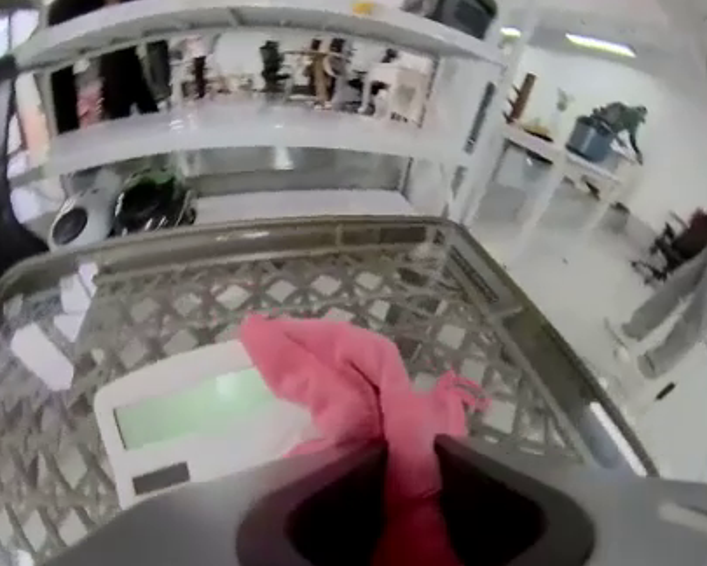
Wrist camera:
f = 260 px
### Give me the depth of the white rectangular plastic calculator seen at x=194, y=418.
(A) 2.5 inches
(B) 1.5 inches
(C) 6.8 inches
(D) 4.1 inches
D

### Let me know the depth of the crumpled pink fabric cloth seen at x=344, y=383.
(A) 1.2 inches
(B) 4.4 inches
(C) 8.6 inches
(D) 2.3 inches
B

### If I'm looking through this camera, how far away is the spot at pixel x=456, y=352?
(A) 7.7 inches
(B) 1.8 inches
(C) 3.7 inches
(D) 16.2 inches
A

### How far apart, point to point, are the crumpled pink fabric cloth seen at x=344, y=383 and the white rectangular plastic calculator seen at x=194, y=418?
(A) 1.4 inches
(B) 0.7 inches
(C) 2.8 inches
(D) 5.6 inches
C

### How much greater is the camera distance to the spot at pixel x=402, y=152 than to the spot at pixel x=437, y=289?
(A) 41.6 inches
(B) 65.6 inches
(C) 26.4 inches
C

